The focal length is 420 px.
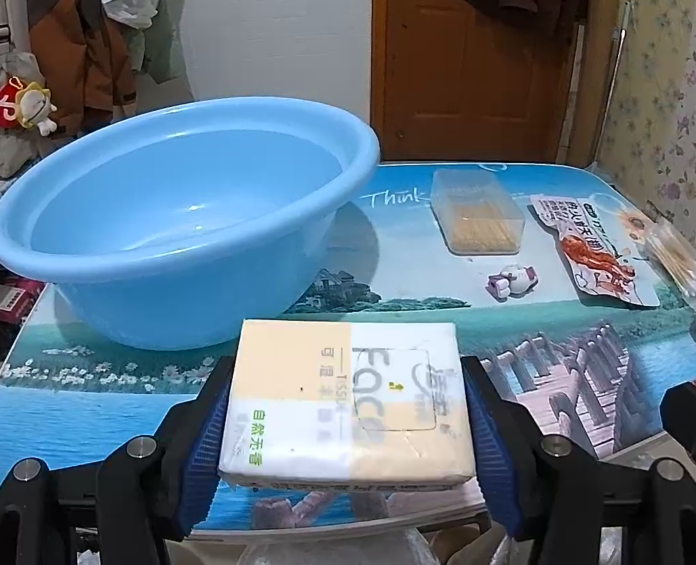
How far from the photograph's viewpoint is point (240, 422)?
0.09m

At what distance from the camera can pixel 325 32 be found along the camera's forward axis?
1.36 m

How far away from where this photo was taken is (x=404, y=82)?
1.50 m

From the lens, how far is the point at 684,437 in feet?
0.31

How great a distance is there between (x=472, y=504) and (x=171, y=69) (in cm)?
148.6

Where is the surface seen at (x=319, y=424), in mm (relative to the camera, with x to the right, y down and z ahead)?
(-7, 33, 94)

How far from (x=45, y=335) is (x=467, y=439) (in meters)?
0.28

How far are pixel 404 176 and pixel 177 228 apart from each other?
23.1 centimetres

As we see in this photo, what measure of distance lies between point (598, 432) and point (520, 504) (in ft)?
0.53

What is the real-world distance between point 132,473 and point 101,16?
115.2 centimetres

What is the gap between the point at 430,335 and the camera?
0.11 meters

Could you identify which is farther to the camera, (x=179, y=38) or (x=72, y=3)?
(x=179, y=38)

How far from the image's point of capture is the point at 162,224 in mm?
327

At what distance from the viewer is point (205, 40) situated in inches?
52.55

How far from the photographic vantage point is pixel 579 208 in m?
0.36

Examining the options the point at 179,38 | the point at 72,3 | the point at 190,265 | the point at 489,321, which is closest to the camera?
the point at 190,265

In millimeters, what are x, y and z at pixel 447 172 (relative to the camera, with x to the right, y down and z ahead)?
(89, -98, 356)

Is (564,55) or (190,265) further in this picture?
(564,55)

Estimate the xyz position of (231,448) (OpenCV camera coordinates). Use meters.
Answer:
(-0.027, 0.039, 0.089)

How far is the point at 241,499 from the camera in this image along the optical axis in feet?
0.54

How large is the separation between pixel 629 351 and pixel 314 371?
0.23 meters

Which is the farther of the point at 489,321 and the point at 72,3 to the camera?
the point at 72,3

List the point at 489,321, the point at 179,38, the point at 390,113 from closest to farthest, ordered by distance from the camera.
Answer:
1. the point at 489,321
2. the point at 179,38
3. the point at 390,113
